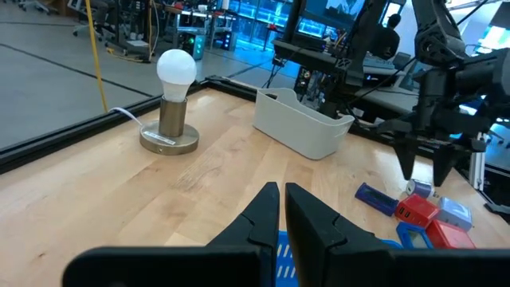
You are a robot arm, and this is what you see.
Longest side of the lamp bulb at (176,67) — how long?
[a] 7.7 centimeters
[b] 3.6 centimeters
[c] 5.3 centimeters
a

Would a 11 centimeters slot accommodate the lamp bulb at (176,67) widthwise?
[a] No
[b] Yes
b

Please give distance of the red block at (417,211) from the lamp bulb at (176,67).
[a] 21.2 centimeters
[b] 41.7 centimeters
b

Give me the depth of the lamp bulb at (176,67).
[a] 37.8 centimeters
[b] 25.9 centimeters
a

